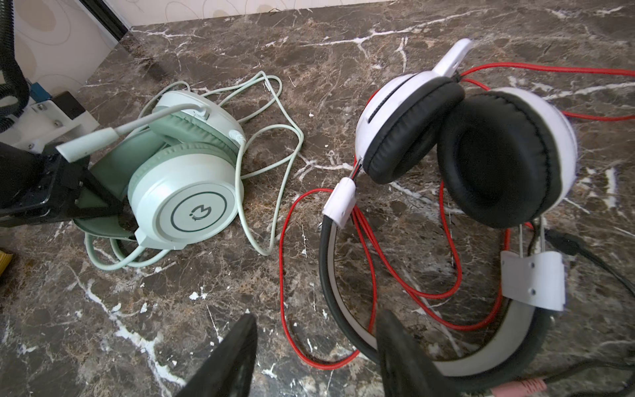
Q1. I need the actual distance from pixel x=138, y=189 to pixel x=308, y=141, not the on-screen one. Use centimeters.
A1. 18.7

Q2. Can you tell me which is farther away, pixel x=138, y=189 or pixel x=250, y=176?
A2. pixel x=250, y=176

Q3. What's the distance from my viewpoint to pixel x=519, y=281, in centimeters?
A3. 15.8

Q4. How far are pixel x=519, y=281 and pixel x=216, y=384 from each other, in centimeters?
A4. 19.8

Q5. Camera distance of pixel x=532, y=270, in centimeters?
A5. 14.8

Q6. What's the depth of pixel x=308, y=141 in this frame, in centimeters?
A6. 29.4

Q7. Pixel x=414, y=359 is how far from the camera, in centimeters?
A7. 6.6

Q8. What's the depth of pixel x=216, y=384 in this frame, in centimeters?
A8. 6.0

